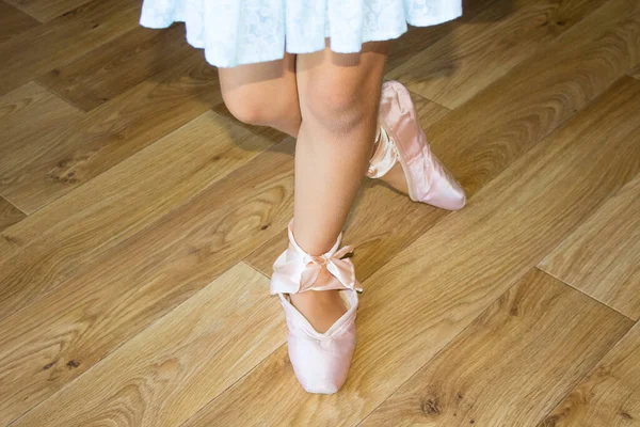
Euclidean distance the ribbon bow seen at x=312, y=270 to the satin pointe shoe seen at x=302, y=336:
0.07 m
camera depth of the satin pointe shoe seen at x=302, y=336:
1.34 m
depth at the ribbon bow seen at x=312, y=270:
1.34 m
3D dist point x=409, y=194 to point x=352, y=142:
0.29 m
